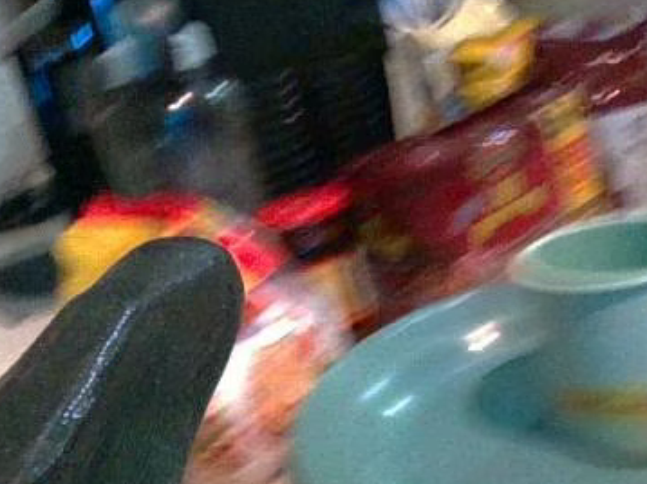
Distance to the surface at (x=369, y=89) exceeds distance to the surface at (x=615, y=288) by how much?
40.5 cm

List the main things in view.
Dark gripper finger, teal dishware, red and yellow packaging, clear bottle-like object

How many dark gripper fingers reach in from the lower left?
One

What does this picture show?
A blurry close view of a cluttered surface, with a dark gripper finger beside shiny teal dishware and colourful packages behind.

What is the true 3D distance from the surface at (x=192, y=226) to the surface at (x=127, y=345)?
29.7 cm

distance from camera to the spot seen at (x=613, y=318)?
26.9 cm

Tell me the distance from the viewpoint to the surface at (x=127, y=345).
7.2 cm

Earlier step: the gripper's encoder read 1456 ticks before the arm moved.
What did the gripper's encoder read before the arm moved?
1456 ticks

